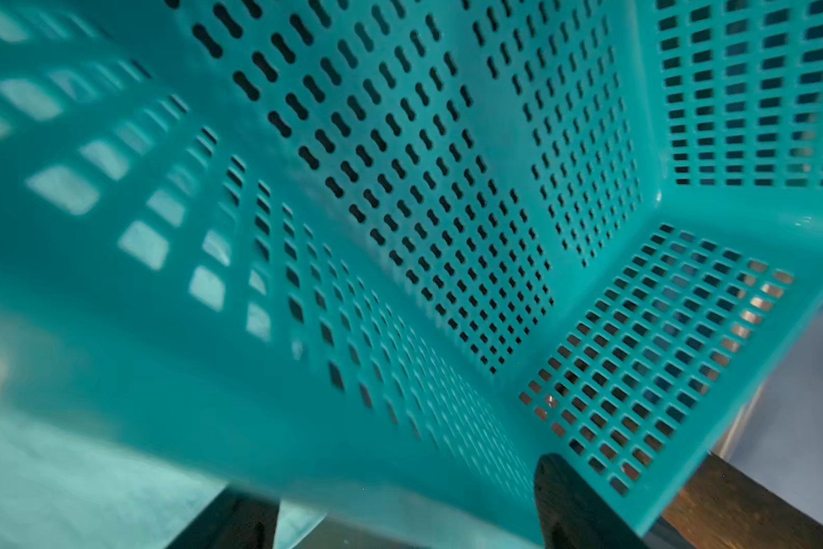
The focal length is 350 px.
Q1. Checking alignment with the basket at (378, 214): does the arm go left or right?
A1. Left.

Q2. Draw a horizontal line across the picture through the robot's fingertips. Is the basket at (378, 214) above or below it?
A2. Above.

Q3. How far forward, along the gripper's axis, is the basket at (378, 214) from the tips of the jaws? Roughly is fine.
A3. 0.08 metres.

